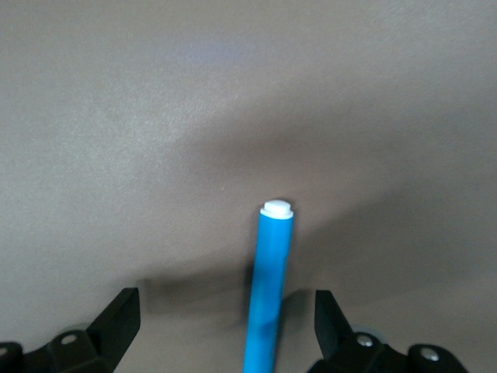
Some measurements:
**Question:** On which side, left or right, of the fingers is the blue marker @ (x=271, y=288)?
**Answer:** right

